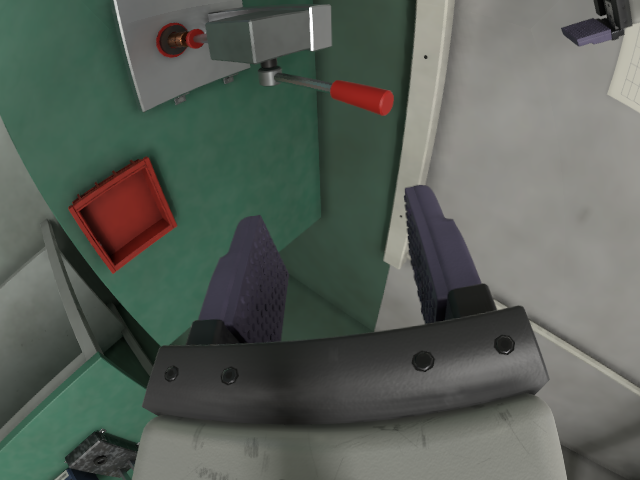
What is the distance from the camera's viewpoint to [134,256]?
1.676 ft

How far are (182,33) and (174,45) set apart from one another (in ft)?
0.101

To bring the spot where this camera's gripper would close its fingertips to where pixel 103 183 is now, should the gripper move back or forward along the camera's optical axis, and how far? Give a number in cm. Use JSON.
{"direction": "forward", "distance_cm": 27.8}

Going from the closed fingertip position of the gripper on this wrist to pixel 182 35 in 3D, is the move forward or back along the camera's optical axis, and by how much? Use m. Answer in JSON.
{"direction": "forward", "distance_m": 0.220}

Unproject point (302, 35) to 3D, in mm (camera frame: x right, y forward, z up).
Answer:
(-20, 309, 238)

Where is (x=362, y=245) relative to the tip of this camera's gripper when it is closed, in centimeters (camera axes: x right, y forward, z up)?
(13.2, 89.2, -2.0)

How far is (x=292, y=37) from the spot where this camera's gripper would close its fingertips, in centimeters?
28.5

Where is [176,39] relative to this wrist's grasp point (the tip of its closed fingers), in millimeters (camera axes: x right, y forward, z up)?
(-219, 227, 292)

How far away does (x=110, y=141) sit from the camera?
0.413 meters

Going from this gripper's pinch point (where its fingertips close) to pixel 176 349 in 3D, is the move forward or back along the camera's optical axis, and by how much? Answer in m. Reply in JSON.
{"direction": "back", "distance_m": 0.057}

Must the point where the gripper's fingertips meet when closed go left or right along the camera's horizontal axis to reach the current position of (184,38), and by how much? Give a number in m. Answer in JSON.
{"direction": "left", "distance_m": 0.204}

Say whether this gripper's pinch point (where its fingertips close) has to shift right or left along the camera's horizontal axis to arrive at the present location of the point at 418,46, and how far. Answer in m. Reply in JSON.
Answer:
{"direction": "right", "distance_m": 0.172}

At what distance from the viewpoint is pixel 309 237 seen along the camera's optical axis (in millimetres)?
1221

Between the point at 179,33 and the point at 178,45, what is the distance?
19 millimetres

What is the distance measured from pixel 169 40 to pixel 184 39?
3.9 cm

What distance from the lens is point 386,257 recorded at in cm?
90.7

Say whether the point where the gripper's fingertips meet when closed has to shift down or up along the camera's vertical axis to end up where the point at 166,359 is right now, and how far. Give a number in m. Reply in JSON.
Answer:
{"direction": "down", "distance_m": 0.034}

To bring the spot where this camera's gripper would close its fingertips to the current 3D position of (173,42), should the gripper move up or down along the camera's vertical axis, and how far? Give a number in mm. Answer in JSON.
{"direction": "up", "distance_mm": 294}

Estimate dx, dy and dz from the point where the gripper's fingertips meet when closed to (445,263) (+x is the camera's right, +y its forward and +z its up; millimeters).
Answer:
(26, -50, -8)

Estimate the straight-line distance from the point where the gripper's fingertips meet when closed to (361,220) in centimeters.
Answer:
83.1
